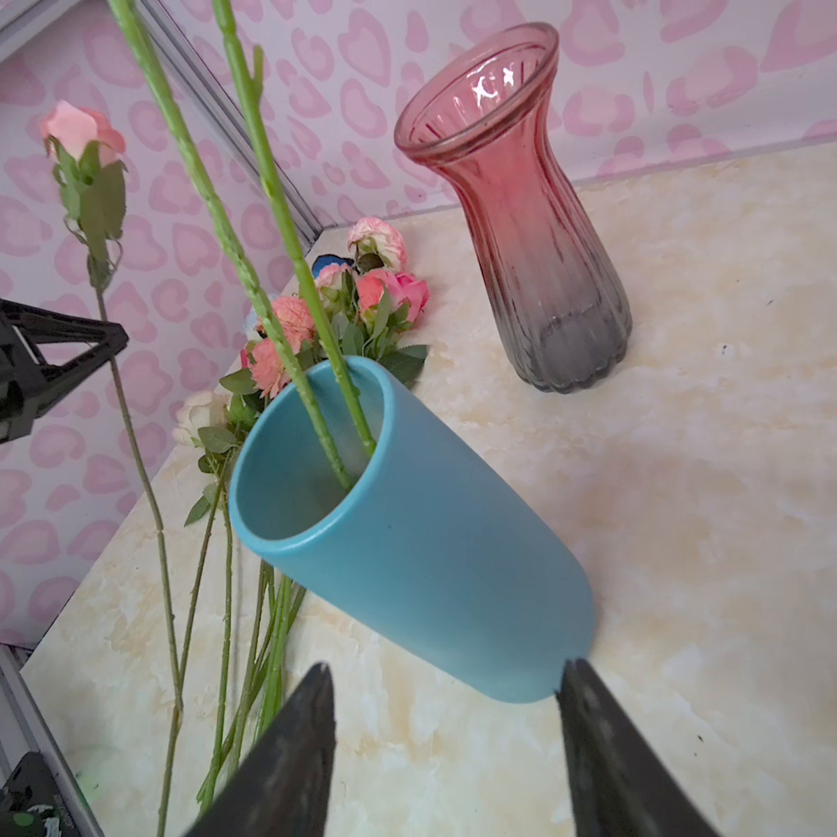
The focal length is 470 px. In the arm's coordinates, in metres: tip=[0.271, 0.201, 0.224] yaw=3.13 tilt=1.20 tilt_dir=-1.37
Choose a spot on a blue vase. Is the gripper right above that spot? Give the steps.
Blue vase: at (432, 553)
Spot straight below the gripper: (636, 768)
Error right in the picture ≈ -0.024 m
Error up in the picture ≈ 0.048 m
Picture right, in the arm's axes = (cos(yaw), sin(yaw)) = (cos(3.13), sin(3.13)) = (-1.000, 0.012)
Picture up, in the arm's axes = (-sin(yaw), cos(yaw)) = (-0.012, -1.000)
Move = error right * picture right + error up * picture up = -0.024 * (-1.000, 0.012) + 0.048 * (-0.012, -1.000) = (0.023, -0.048) m
New position = tip + move = (0.271, 0.201) + (0.023, -0.048) = (0.294, 0.153) m
Distance to move = sqrt(0.023^2 + (-0.048)^2) = 0.053 m
Lined up (within 0.02 m)? 0.053 >= 0.02, so no
